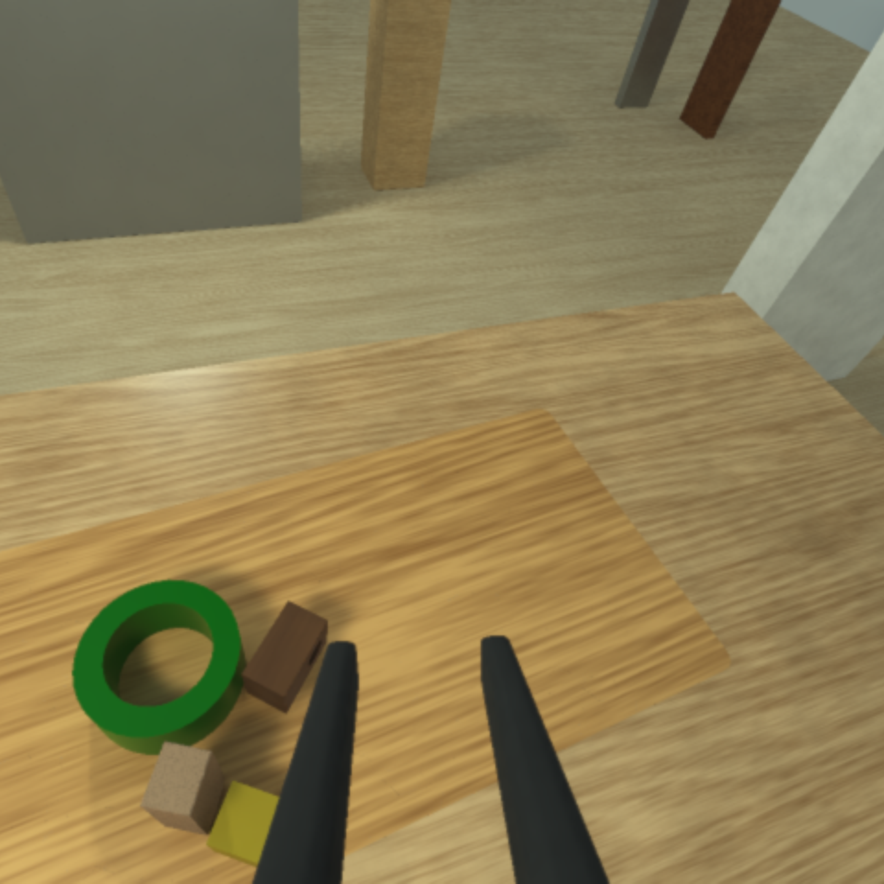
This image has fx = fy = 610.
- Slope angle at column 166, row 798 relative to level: 1°
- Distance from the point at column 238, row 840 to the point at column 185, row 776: 6.1 cm
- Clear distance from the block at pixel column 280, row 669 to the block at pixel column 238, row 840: 5.9 cm
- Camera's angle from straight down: 41°
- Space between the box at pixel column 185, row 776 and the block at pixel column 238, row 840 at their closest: 0.7 cm
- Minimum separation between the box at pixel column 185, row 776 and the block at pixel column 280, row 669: 5.7 cm
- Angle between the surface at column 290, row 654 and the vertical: 90°
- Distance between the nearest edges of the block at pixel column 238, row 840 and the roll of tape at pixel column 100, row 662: 4.6 cm
